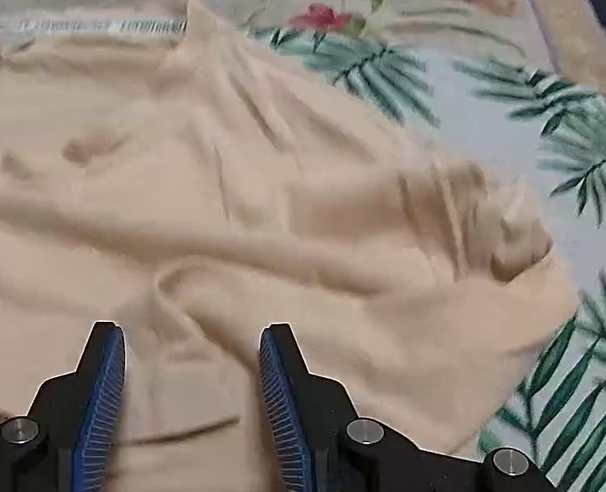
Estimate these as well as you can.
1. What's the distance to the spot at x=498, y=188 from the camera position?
0.161m
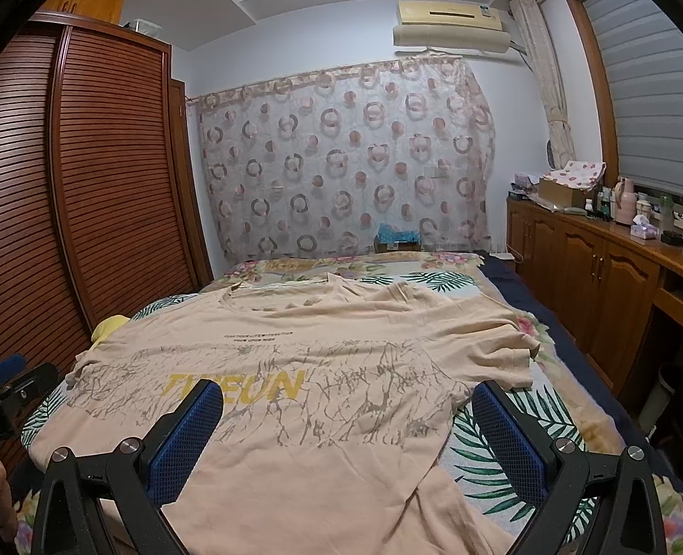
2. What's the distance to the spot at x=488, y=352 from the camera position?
0.299m
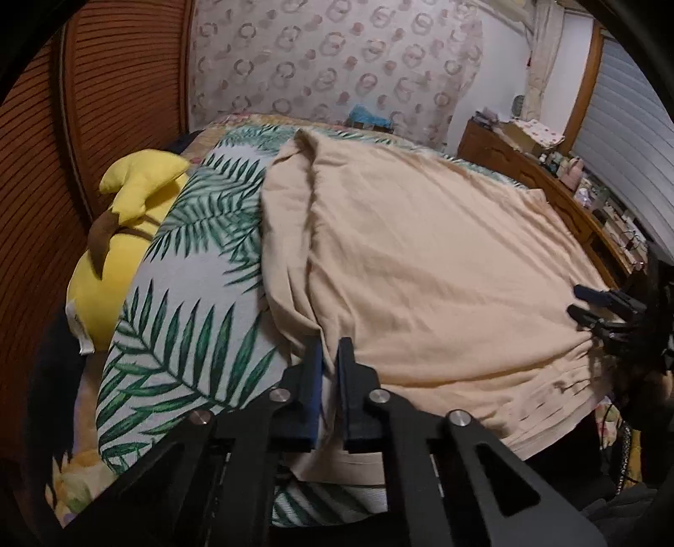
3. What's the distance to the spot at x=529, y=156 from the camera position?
1.242m
